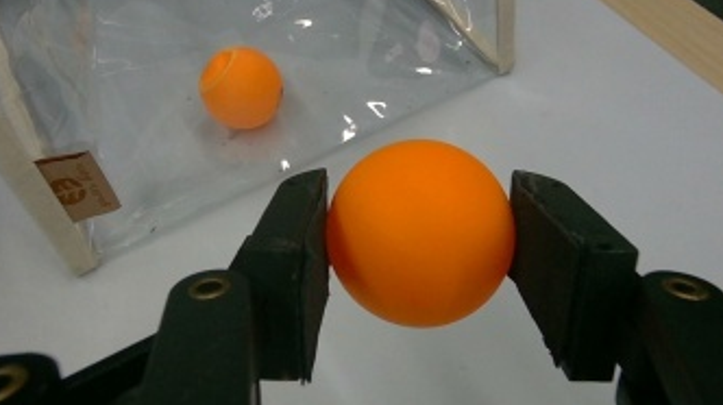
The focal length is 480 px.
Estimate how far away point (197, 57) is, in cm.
27.5
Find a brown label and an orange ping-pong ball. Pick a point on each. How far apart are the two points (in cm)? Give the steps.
Brown label: at (70, 173), depth ~ 17.2 cm
Orange ping-pong ball: at (421, 229), depth ~ 7.3 cm
Difference across the image ~ 12.0 cm
Depth difference = 17.2 - 7.3 = 9.9 cm
Straight-line distance = sqrt(difference across the image**2 + depth difference**2) = sqrt(12.0**2 + 9.9**2) = 15.6 cm
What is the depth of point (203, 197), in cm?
22.7
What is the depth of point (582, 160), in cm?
25.3
